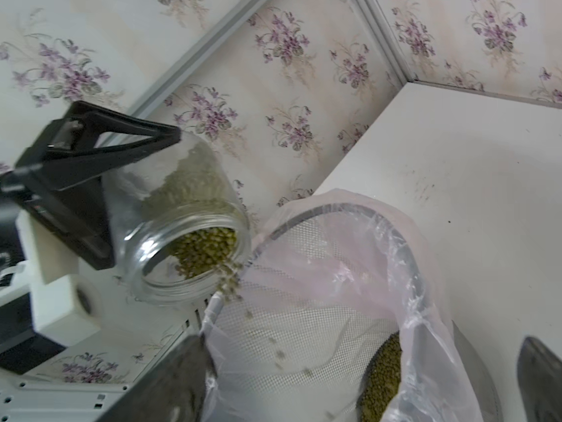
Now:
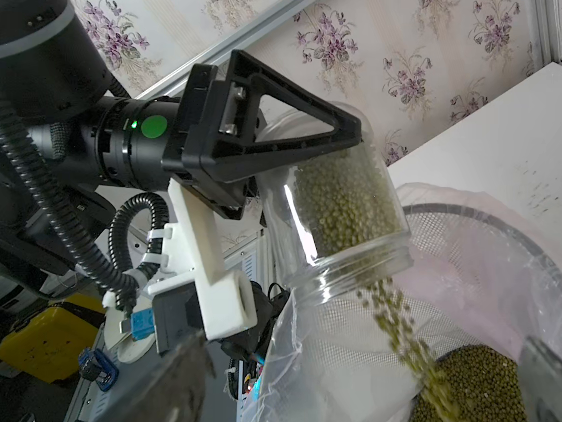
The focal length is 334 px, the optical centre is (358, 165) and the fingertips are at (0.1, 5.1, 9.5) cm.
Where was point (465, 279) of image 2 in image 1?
[355, 269]
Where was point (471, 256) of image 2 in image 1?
[347, 245]
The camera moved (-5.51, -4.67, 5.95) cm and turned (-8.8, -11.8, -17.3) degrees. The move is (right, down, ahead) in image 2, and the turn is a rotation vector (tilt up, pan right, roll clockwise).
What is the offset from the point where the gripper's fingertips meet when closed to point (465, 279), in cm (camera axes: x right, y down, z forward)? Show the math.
Match in image 1: (355, 269)
Lens distortion: small
Corrected for the turn = (355, 269) rotated by (8.8, 11.8, 17.3) degrees = (400, 221)
Disparity in x = 400 - 465 = -65 px
Pixels from centre = 400 - 358 = 42 px
Depth = (focal length · move right - pixels from centre · move ahead) / disparity = (334 · (-5.51) - 42 · 5.95) / (-65) = (-1840.34 - 249.9) / (-65) = -2090.24 / (-65) = 32.2 cm
Right of the camera ≈ 10.3 cm
Down from the camera ≈ 10.3 cm
From the fingertips = (right, down, depth) - fingertips = (10.3, 10.3, 32.2) - (0.1, 5.1, 9.5) = (10.2, 5.2, 22.7) cm
Would closing now pinch that exact spot? no
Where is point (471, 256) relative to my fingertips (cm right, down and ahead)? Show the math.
Match in image 1: (347, 245)
Lens distortion: small
Corrected for the turn = (347, 245) rotated by (8.8, 11.8, 17.3) degrees = (399, 197)
Disparity in x = 399 - 471 = -72 px
Pixels from centre = 399 - 358 = 41 px
Depth = (focal length · move right - pixels from centre · move ahead) / disparity = (334 · (-5.51) - 41 · 5.95) / (-72) = (-1840.34 - 243.95) / (-72) = -2084.29 / (-72) = 28.9 cm
Right of the camera ≈ 9.8 cm
Down from the camera ≈ 7.3 cm
From the fingertips = (right, down, depth) - fingertips = (9.8, 7.3, 28.9) - (0.1, 5.1, 9.5) = (9.7, 2.2, 19.4) cm
Would closing now pinch that exact spot? no
